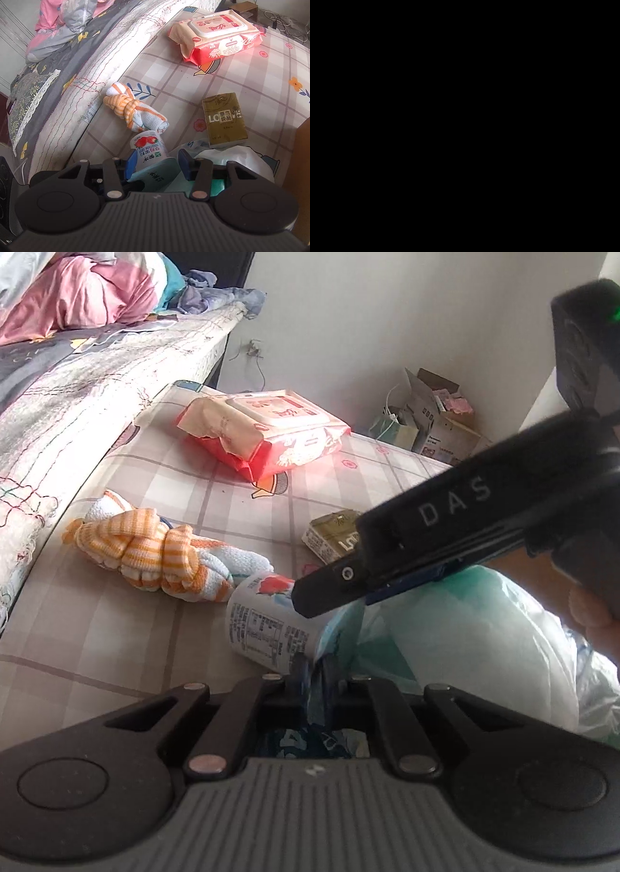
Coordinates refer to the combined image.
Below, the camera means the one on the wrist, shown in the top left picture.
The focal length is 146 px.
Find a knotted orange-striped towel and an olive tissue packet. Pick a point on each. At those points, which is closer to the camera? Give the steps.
Knotted orange-striped towel: pixel (136, 112), depth: about 22.2 cm
Olive tissue packet: pixel (225, 120), depth: about 18.2 cm
Comparison: 18.2 < 22.2
Answer: olive tissue packet
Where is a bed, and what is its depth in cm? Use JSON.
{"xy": [77, 58], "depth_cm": 36.8}
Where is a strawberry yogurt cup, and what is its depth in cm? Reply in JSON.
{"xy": [149, 145], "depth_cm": 18.1}
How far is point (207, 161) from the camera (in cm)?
8.9
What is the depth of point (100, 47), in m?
0.355
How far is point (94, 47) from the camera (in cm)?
38.2
